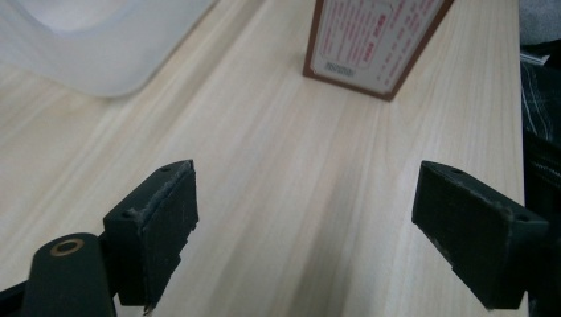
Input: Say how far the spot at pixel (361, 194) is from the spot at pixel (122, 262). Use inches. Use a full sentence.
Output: The distance of the spot at pixel (361, 194) from the spot at pixel (122, 262) is about 4.6 inches.
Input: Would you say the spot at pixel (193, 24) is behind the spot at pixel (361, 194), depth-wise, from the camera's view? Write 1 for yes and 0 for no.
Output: 1
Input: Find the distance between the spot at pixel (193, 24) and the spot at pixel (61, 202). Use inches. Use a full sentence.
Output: The estimated distance from the spot at pixel (61, 202) to the spot at pixel (193, 24) is 5.4 inches.
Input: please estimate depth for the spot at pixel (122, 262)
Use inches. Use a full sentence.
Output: The depth at the spot at pixel (122, 262) is 2.5 inches.
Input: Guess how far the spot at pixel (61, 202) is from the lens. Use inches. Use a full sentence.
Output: Relative to the camera, the spot at pixel (61, 202) sits at a depth of 5.4 inches.
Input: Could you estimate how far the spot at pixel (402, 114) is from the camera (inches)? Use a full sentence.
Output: The estimated depth of the spot at pixel (402, 114) from the camera is 6.9 inches.
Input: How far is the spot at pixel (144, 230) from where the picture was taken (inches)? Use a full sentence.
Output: The camera is separated from the spot at pixel (144, 230) by 2.5 inches.
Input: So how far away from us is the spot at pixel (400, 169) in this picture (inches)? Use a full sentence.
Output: The picture puts the spot at pixel (400, 169) at a depth of 6.2 inches.
